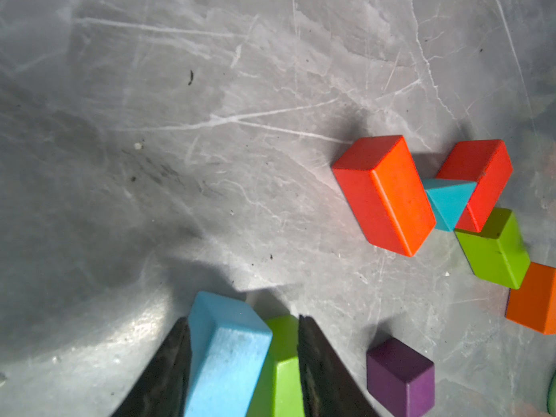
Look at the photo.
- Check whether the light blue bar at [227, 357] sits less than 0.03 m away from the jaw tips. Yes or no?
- yes
